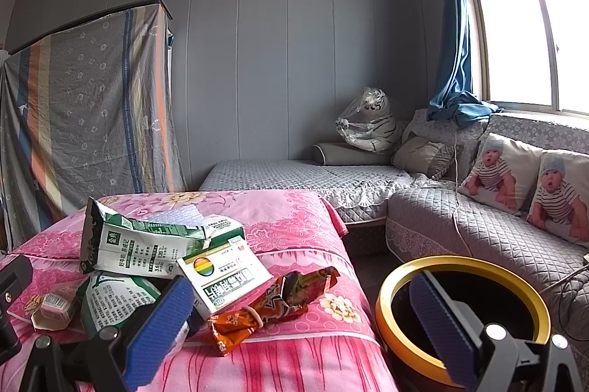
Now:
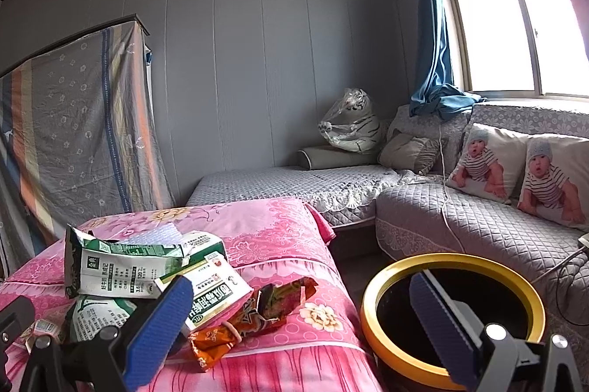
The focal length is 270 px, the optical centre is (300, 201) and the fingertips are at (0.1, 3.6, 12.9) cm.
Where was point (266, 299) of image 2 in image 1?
[291, 286]
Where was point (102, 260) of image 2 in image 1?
[123, 236]
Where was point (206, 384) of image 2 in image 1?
[225, 368]
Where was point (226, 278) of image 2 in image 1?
[248, 263]
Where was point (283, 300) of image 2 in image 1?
[308, 288]
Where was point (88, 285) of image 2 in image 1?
[105, 261]
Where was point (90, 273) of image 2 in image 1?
[109, 248]
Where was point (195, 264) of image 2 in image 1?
[217, 247]
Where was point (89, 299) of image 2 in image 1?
[105, 275]
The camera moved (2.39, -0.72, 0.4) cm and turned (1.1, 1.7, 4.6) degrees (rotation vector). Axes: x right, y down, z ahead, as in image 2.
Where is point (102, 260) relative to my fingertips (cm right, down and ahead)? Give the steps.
Same point in image 1: (123, 236)
Lens distortion: too large to triangulate
Depth ≈ 22.4 cm
Right of the camera ≈ -21.1 cm
Down from the camera ≈ 6.3 cm
From the fingertips = (right, down, depth) - fingertips = (-21.1, 6.3, 22.4) - (0.1, 3.6, 12.9) = (-21.2, 2.7, 9.5) cm
Between the fingers? no
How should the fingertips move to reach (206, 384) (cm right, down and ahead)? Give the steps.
Same point in image 1: (225, 368)
Lens distortion: too large to triangulate
Depth ≈ 18.5 cm
Right of the camera ≈ -8.2 cm
Down from the camera ≈ 16.1 cm
From the fingertips = (right, down, depth) - fingertips = (-8.2, 16.1, 18.5) - (0.1, 3.6, 12.9) = (-8.3, 12.5, 5.6) cm
Between the fingers? no
